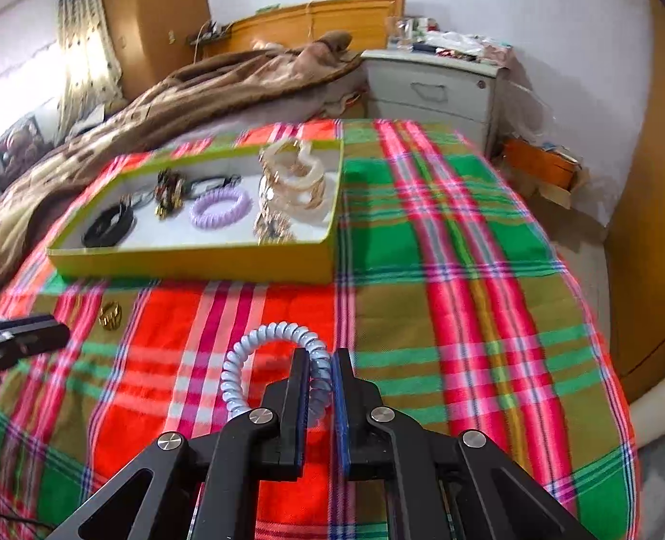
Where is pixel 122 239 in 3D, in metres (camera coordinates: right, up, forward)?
(-0.197, 0.032, 0.228)

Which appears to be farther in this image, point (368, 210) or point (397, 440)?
point (368, 210)

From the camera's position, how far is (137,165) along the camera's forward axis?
1.168 ft

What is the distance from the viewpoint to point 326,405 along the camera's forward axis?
11.2cm

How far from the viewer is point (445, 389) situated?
126 mm

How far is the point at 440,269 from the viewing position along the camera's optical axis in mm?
177

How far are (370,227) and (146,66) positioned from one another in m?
2.10

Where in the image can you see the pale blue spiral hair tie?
(243, 360)

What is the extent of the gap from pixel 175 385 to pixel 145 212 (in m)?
0.20

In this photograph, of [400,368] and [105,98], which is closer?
[400,368]

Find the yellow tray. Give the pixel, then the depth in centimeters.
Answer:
(195, 261), 16.8 centimeters

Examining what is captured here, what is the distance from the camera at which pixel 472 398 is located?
0.12m

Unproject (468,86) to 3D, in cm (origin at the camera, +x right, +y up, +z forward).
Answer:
(36.8, 49.3, 62.3)

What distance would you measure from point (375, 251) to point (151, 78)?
2.09m

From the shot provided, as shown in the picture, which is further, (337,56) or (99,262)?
(337,56)

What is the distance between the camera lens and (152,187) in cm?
29.0

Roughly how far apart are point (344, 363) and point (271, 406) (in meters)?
0.03

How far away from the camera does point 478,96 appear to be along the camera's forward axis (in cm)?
62.4

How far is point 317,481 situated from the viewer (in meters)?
0.10
